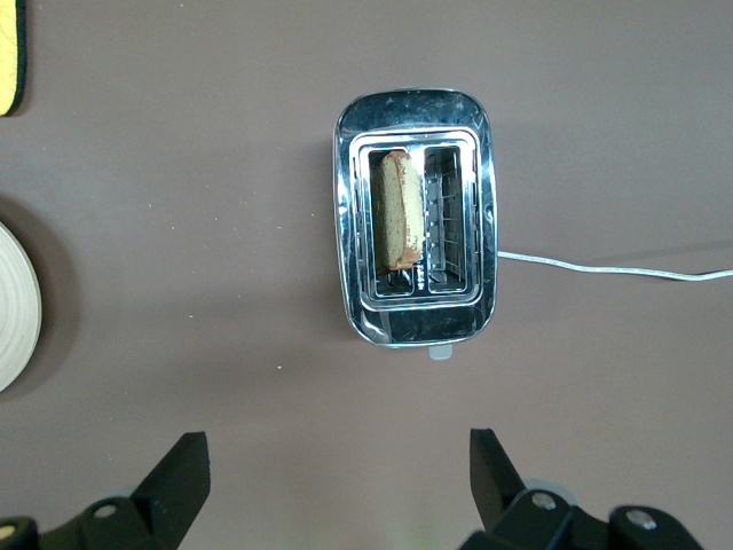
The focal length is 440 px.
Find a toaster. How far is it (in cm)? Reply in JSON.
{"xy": [415, 316], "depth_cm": 43.1}
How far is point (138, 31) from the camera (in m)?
0.567
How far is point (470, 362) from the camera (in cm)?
62.5
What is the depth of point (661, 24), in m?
0.575
